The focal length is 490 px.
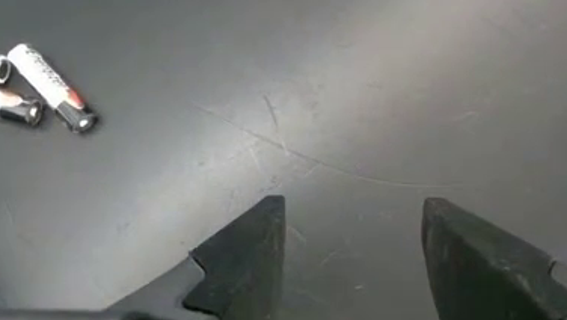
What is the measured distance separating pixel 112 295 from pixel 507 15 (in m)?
0.276

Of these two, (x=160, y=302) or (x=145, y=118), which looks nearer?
(x=160, y=302)

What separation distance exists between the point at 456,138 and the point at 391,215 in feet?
0.194

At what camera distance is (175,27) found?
0.911 feet

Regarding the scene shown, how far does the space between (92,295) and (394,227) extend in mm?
159

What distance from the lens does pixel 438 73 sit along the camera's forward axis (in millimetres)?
281

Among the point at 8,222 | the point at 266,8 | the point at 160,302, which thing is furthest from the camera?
the point at 266,8

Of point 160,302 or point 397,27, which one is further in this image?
point 397,27

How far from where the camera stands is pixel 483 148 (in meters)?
0.275

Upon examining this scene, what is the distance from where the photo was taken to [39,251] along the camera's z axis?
25.3 cm

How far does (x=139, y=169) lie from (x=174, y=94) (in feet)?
0.147

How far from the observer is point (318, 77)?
0.277 m

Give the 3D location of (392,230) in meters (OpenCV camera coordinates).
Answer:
(0.060, 0.038, 0.264)

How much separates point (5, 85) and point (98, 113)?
1.96 inches

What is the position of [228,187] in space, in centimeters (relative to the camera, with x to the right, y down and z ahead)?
(-2.9, 1.5, 26.4)

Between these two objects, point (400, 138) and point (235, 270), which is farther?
point (400, 138)

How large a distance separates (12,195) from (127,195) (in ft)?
0.187

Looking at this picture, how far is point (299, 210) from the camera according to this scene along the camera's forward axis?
0.865 feet

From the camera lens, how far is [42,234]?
255 mm

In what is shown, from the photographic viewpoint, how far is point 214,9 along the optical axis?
11.06 inches

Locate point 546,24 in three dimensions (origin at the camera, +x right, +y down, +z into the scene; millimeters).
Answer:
(164, -84, 291)

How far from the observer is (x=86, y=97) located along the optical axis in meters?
0.268

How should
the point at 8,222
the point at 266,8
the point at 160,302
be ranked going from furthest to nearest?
1. the point at 266,8
2. the point at 8,222
3. the point at 160,302
